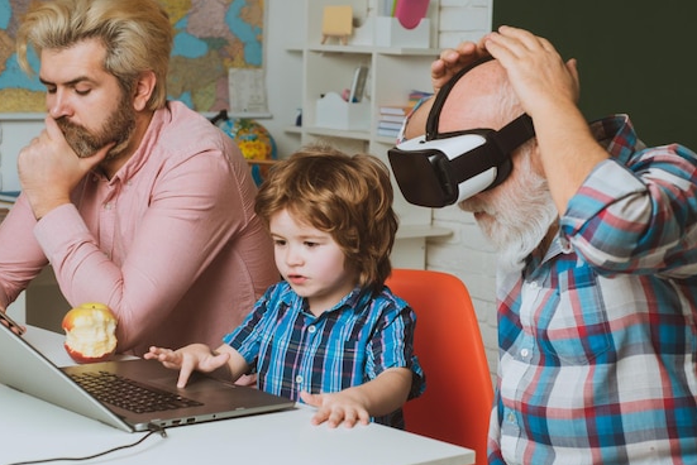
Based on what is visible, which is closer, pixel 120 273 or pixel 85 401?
pixel 85 401

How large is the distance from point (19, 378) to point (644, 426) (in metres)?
0.82

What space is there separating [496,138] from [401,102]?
2.64m

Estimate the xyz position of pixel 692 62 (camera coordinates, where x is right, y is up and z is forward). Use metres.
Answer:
(0.89, 0.44, 2.96)

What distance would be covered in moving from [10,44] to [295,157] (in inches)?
85.5

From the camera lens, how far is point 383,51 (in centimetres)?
383

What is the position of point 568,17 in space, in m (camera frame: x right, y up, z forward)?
(0.64, 0.63, 3.33)

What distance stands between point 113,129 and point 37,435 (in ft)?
2.94

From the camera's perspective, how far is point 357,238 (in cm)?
181

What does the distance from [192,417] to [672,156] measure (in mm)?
664

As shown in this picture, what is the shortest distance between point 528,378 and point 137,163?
1.04 metres

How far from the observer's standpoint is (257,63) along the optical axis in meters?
4.36

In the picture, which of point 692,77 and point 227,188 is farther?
point 692,77

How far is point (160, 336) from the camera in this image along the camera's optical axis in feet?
7.18

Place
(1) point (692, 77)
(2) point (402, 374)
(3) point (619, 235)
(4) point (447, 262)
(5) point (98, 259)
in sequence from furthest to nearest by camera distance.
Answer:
(4) point (447, 262) > (1) point (692, 77) > (5) point (98, 259) > (2) point (402, 374) > (3) point (619, 235)

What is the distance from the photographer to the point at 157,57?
2.24 metres

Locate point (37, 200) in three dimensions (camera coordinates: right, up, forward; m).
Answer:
(-0.57, 0.06, 2.09)

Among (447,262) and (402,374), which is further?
(447,262)

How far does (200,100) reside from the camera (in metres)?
4.22

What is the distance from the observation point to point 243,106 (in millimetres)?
4329

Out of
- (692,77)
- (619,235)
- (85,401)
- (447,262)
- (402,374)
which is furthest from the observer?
(447,262)

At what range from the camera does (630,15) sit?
3.15 meters

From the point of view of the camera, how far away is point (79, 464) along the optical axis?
1274 millimetres
